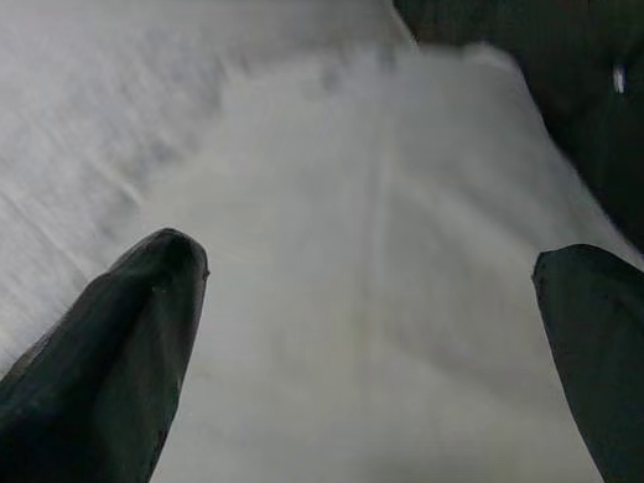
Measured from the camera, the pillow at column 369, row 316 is 203 millimetres away.
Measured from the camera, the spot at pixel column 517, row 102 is 410 millimetres away.
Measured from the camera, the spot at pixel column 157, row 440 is 79 millimetres away.
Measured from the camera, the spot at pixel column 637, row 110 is 353 millimetres away.
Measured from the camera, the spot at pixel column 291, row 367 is 194 millimetres away.
